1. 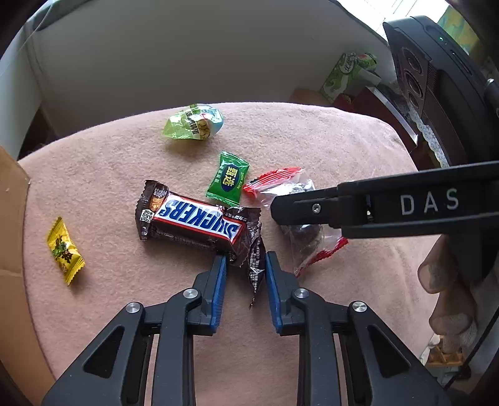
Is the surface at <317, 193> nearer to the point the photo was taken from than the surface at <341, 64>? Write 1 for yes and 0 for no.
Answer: 1
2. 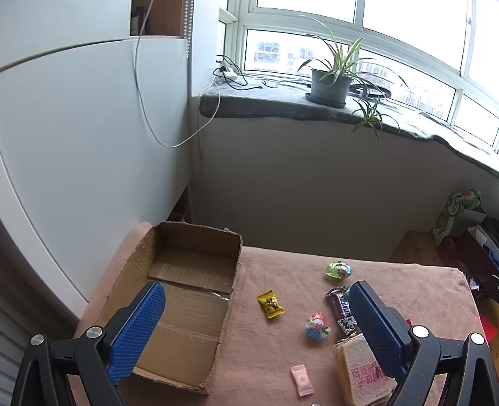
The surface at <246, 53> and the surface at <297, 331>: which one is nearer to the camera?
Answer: The surface at <297, 331>.
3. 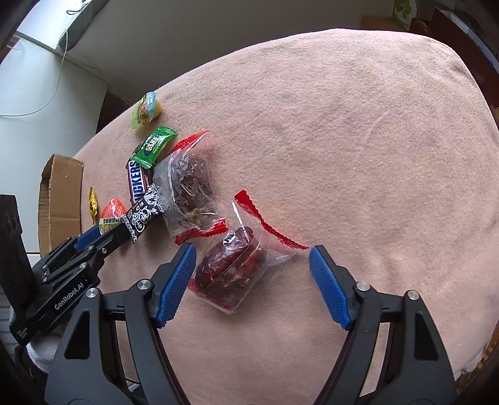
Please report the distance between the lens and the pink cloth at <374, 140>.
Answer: About 10.9 cm.
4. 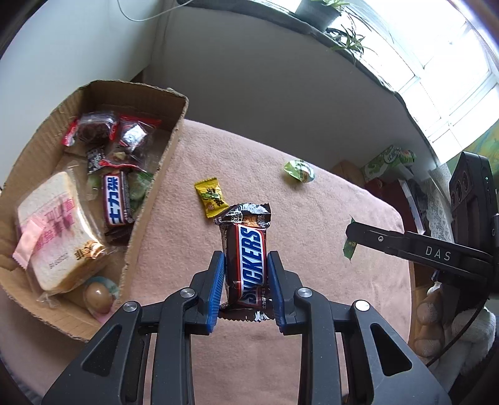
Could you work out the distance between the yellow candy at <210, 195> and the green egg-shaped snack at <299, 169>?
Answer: About 14.4 cm.
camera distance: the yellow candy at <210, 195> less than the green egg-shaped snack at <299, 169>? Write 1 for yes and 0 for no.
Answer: 1
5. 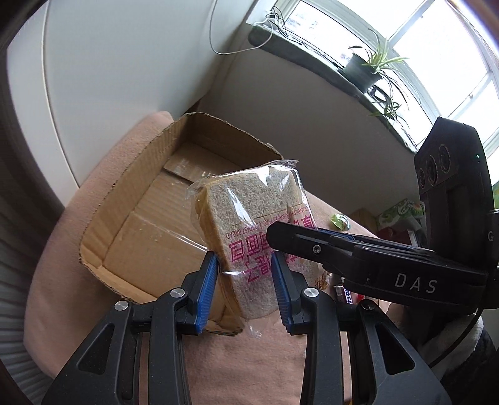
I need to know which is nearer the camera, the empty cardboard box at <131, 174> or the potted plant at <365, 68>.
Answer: The empty cardboard box.
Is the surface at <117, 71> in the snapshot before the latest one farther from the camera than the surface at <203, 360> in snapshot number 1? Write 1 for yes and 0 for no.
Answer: 1
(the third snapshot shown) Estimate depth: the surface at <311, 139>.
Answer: About 12.4 cm.
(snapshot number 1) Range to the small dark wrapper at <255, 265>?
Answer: About 11.3 cm.
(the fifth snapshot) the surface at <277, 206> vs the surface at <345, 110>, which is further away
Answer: The surface at <345, 110>.
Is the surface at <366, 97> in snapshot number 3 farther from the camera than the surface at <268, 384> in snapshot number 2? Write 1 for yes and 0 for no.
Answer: 0
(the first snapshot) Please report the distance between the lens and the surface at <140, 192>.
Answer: About 12.6 cm.
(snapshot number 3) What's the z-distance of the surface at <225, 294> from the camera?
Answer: About 11.1 cm.
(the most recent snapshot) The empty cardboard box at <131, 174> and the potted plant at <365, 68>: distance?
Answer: About 77.6 cm.
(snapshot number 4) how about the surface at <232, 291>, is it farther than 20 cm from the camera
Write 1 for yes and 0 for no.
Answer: 0
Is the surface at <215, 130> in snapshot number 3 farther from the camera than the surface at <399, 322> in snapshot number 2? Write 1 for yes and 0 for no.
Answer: 1
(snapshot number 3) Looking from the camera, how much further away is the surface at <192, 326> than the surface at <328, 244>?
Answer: About 2.3 cm.
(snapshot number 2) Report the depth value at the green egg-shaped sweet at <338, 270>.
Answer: About 39.3 cm.
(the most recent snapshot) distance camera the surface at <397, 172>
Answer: About 69.1 cm.
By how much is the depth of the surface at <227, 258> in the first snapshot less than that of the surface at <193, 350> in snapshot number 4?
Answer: 3.1 cm.
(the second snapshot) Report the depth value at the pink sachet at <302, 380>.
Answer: About 24.8 cm.
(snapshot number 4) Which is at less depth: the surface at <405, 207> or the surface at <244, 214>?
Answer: The surface at <244, 214>.
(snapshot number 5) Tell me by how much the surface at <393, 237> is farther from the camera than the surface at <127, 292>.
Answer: About 65.9 cm.
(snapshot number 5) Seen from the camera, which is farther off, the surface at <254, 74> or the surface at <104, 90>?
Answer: The surface at <254, 74>.
